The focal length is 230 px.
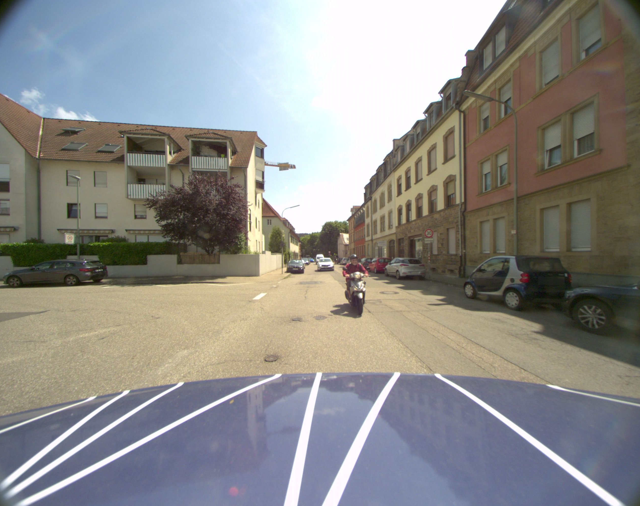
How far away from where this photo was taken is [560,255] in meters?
8.96

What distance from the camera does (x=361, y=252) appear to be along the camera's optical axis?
46.5m

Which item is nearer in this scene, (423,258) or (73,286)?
(73,286)

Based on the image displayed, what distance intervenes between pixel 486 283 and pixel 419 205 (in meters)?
15.2

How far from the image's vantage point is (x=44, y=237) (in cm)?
1891

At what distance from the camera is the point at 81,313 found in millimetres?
6991

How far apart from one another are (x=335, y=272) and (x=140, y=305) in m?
17.4

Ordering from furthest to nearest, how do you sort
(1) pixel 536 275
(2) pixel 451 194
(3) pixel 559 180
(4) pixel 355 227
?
(4) pixel 355 227 → (2) pixel 451 194 → (3) pixel 559 180 → (1) pixel 536 275

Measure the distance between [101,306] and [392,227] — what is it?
26.0m

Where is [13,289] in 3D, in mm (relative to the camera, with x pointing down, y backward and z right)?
(1997, -12329, -16490)

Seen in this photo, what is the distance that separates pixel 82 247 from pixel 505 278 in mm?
24091

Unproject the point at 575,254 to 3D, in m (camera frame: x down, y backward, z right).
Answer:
(0.04, -8.63, 9.55)

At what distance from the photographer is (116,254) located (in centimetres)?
1607

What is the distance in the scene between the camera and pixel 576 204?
843cm

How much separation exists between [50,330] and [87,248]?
1435 cm

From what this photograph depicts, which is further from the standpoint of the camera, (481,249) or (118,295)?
(481,249)

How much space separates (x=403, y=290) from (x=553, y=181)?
7.28 m

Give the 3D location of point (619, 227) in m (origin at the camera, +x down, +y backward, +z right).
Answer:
(-0.80, -7.21, 9.33)

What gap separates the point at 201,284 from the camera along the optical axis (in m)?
14.0

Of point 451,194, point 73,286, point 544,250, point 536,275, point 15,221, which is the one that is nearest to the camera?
point 536,275

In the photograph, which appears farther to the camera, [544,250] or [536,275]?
[544,250]

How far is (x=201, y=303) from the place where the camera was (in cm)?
818

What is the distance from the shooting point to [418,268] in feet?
48.1
